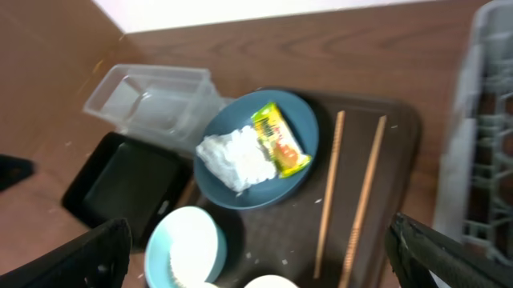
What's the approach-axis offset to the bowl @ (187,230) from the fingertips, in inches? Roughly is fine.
approx. 9 in

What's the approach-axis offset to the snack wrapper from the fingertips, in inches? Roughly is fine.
approx. 12 in

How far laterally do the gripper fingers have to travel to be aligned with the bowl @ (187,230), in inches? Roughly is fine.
left 4 in

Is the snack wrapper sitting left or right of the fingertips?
right

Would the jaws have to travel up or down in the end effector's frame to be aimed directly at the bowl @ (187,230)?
down

